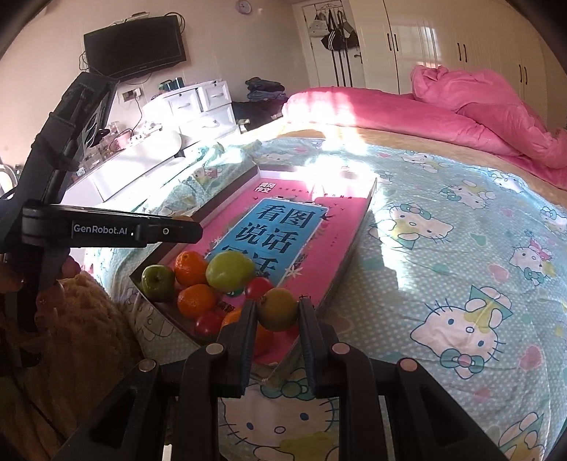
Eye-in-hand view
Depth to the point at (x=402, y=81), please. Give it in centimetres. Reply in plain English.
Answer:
Measured from the camera, the point at (x=402, y=81) is 178.6 centimetres away.
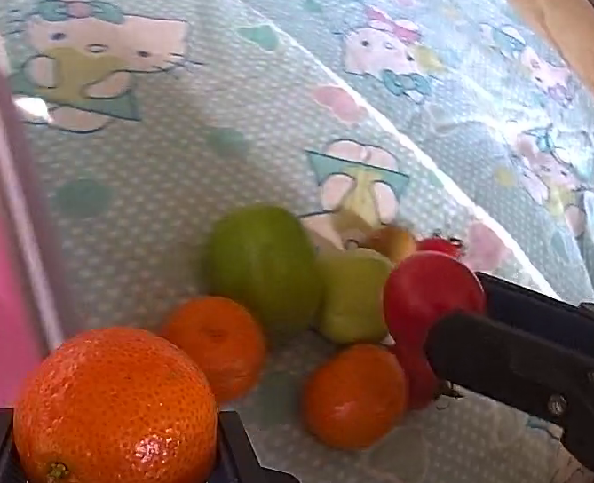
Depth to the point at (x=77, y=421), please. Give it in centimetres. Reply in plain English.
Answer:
Measured from the camera, the point at (x=77, y=421) is 8.6 centimetres away.
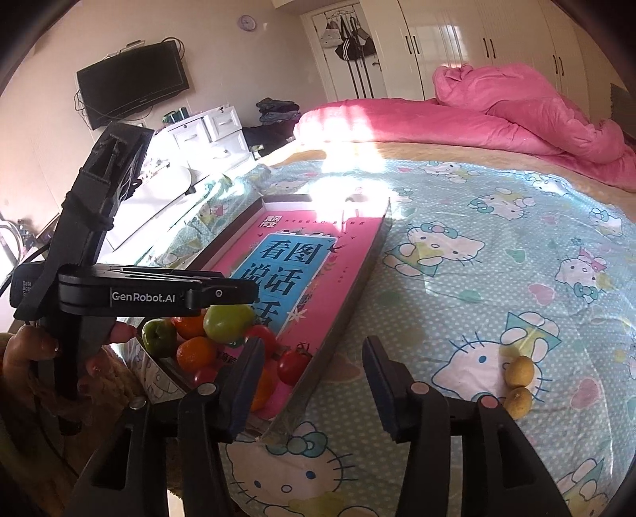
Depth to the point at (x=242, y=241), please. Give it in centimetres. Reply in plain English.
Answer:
Measured from the camera, the point at (x=242, y=241) is 35.4 centimetres away.
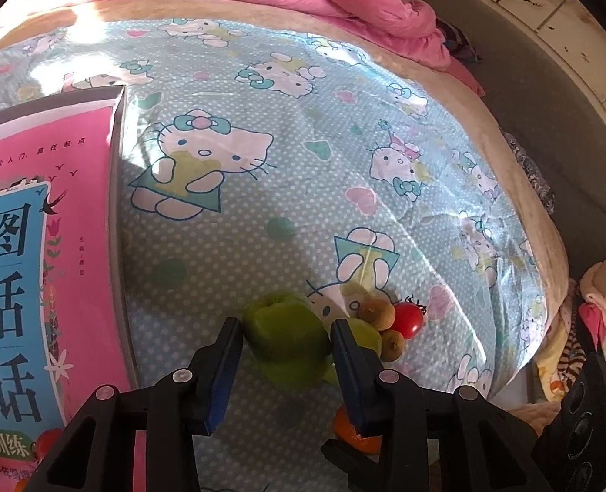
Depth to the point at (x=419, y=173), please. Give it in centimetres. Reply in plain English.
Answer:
Measured from the camera, the point at (x=419, y=173) is 29.2 centimetres away.
